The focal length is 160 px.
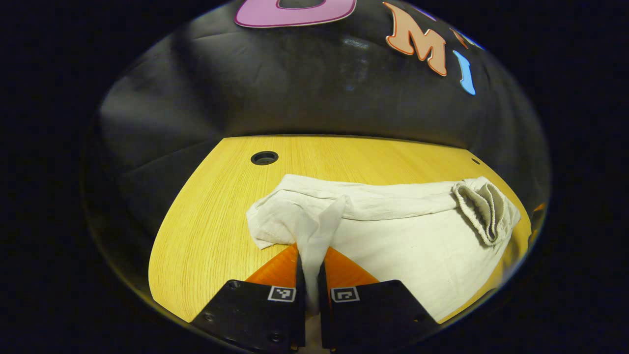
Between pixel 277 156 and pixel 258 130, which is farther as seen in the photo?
pixel 258 130

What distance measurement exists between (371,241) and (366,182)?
12.2cm

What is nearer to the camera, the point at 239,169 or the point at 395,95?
the point at 239,169

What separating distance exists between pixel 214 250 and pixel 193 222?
0.175 ft

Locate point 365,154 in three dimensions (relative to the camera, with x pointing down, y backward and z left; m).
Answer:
(-0.067, -0.334, -0.115)

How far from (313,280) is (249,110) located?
0.38 metres

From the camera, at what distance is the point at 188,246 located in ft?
0.39

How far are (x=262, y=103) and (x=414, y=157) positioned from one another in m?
0.41

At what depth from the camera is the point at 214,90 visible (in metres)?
0.25

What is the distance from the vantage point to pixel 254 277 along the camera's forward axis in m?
0.08

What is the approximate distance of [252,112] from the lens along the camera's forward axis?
32.4cm

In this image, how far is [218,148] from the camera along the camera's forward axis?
31.2 centimetres

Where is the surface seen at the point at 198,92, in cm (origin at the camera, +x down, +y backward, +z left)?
(-23.2, -23.3, 26.8)

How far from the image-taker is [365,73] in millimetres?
284

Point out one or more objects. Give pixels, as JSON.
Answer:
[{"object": "folded waist", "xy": [484, 209]}]

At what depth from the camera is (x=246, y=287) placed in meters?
0.06

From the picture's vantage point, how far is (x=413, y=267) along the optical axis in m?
0.12

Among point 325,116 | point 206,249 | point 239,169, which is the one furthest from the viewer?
point 325,116
